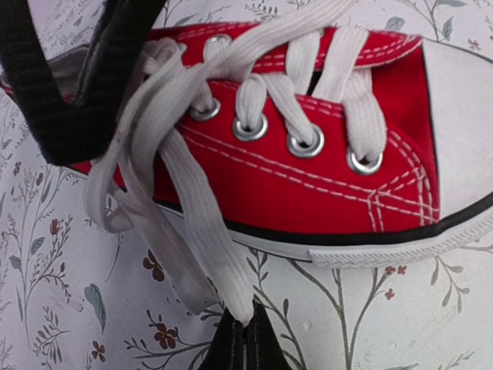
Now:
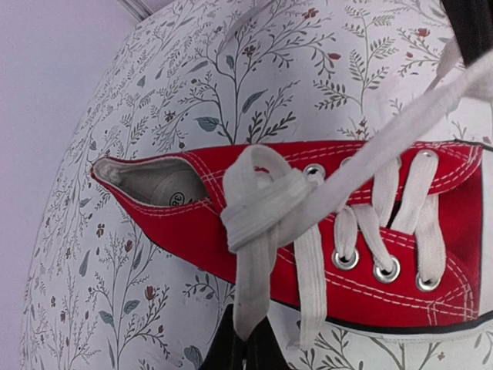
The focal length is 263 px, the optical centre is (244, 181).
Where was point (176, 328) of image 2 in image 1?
[77, 264]
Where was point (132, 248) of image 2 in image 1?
[43, 181]
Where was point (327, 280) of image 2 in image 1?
[225, 156]
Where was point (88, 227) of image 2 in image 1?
[7, 168]
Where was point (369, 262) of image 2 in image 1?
[281, 131]
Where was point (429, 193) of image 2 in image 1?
[358, 63]
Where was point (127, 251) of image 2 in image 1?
[37, 185]
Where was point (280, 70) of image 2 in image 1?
out of view
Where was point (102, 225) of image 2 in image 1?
[19, 163]
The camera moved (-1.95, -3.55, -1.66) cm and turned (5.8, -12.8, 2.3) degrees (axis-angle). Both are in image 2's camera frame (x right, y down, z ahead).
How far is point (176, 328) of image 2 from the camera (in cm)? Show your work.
Match in image 1: (77, 264)
Lens distortion: too large to triangulate
Estimated depth ≈ 15.9 cm
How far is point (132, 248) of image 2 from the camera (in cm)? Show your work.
Match in image 1: (43, 181)
Lens distortion: too large to triangulate
Estimated depth ≈ 21.1 cm
